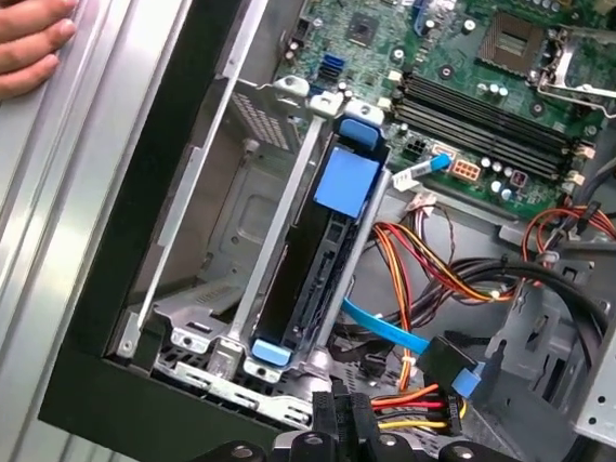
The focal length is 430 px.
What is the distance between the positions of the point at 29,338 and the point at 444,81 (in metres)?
0.398

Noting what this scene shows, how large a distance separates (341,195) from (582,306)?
0.162 meters

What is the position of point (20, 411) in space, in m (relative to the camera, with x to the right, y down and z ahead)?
(-0.244, 0.153, 0.358)

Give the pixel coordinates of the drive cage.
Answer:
(214,294)

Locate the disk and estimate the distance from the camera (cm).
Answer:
(323,256), 19.5 cm

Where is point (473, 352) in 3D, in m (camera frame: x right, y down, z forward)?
(0.134, 0.098, 0.339)

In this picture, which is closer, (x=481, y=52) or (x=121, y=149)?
(x=481, y=52)

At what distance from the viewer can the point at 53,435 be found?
0.357m

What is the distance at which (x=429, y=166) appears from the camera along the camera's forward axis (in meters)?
0.280

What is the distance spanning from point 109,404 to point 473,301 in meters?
0.248

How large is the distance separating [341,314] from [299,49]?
0.665ft

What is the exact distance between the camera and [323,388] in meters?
0.211

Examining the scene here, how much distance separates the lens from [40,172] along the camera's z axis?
0.359 meters

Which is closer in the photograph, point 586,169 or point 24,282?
point 586,169

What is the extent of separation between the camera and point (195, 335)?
7.59 inches

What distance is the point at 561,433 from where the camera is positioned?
0.235 m

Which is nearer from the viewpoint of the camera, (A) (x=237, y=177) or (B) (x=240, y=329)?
(B) (x=240, y=329)

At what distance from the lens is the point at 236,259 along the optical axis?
348 mm

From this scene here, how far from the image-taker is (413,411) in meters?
0.166
